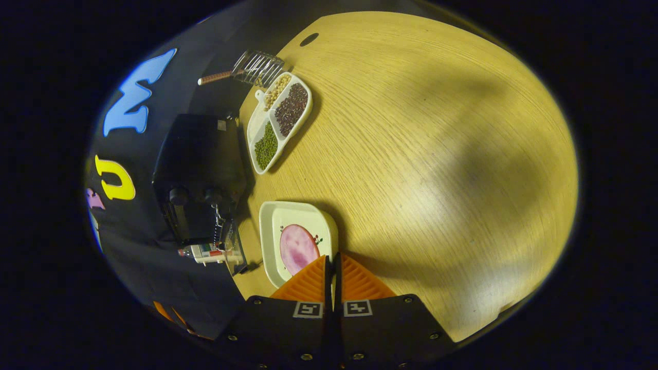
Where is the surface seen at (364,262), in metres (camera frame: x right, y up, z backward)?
(0.031, -0.075, -0.130)

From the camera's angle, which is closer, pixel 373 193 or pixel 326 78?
pixel 373 193

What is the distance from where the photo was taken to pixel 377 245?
0.123 m

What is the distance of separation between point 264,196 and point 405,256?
225 mm

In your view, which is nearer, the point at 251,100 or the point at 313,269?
the point at 313,269

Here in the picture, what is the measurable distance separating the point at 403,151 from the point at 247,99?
18.18 inches

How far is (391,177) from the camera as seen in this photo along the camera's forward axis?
11.5 cm

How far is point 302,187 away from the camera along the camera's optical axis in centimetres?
18.5

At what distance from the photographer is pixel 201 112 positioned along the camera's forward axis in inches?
12.97

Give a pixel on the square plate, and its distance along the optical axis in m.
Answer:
[272, 226], 0.224 m

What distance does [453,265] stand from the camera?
0.079 meters

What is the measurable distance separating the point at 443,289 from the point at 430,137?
13.0 centimetres

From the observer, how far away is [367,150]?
12.9 centimetres

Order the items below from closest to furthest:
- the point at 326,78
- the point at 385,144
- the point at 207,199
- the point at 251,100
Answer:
the point at 385,144 < the point at 326,78 < the point at 207,199 < the point at 251,100

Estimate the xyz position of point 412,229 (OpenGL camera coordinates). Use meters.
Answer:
(0.059, -0.033, -0.104)

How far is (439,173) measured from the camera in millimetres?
91

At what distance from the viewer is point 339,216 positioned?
150 mm

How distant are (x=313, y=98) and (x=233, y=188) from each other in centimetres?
21.8

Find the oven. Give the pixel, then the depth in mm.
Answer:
(197, 169), 205 mm
